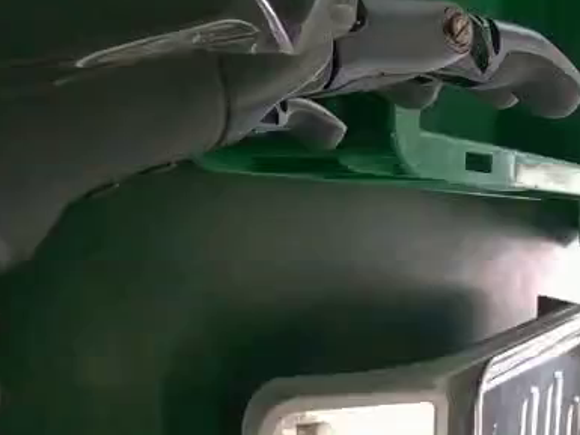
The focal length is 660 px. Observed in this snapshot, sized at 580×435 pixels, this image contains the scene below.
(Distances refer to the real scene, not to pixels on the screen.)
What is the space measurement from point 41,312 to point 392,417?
0.152 metres

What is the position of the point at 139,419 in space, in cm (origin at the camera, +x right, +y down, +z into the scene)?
(-5.9, 8.1, 27.6)

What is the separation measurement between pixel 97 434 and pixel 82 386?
21 millimetres

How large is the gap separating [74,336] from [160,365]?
0.040m

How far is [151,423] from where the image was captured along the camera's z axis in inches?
11.02

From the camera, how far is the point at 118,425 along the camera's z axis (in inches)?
10.63

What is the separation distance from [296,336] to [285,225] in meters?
0.057

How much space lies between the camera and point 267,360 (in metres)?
0.324

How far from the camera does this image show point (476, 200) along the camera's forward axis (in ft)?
1.520

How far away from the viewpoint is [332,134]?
20.6 centimetres

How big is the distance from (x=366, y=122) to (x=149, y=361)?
0.459 ft

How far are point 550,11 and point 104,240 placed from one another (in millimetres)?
425

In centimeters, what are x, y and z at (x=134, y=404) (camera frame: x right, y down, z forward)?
(-6.0, 7.4, 27.4)

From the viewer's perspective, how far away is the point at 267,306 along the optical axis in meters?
0.322

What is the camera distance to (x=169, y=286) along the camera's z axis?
0.282 m

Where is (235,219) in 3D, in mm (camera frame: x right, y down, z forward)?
(-23, 1, 305)

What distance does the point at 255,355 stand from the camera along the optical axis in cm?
31.8

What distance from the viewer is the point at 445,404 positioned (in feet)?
0.989
